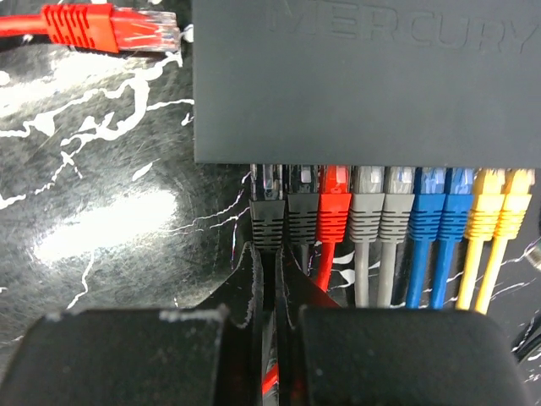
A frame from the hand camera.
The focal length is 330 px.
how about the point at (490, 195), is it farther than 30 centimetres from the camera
No.
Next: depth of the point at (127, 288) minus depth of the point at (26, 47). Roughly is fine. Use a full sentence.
The difference in camera distance, the point at (127, 288) minus the point at (26, 47), is 3 centimetres.
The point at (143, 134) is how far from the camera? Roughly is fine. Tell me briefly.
The depth at the point at (143, 134) is 13 centimetres.
